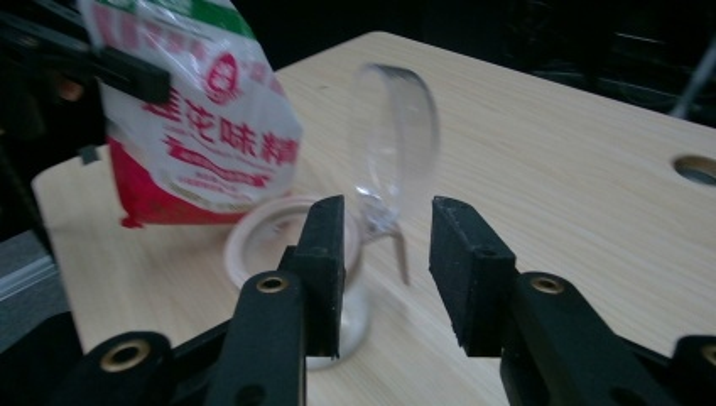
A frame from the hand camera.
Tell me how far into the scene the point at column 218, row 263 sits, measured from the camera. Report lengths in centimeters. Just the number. 32.7
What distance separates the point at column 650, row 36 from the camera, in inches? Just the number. 58.8
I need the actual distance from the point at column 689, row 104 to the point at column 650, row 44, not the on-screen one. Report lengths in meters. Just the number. 0.366
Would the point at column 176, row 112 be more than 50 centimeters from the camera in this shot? No.
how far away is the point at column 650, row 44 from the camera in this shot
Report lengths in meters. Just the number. 1.515
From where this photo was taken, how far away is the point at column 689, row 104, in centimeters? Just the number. 131.0
